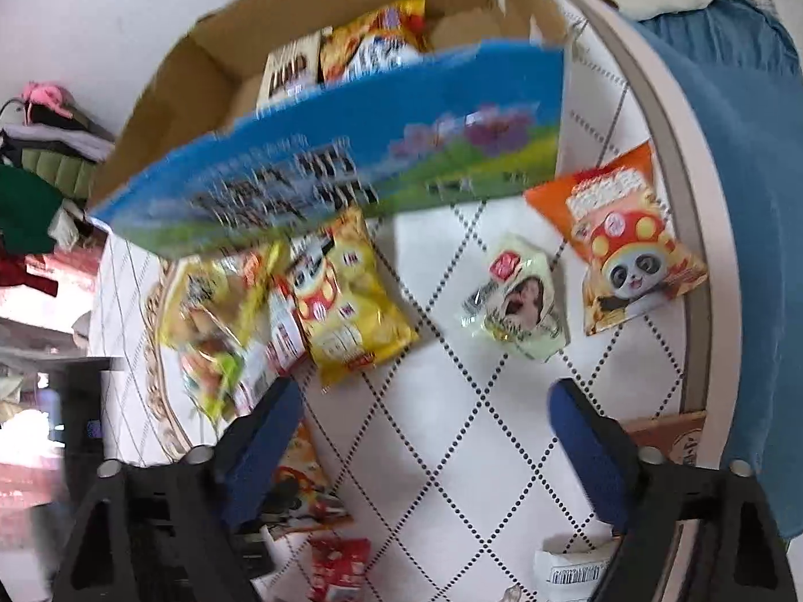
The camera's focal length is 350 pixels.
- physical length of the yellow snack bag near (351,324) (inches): 3.6
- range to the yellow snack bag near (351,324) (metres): 0.205
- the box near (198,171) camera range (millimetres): 153
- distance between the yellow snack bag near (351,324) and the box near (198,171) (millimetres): 124
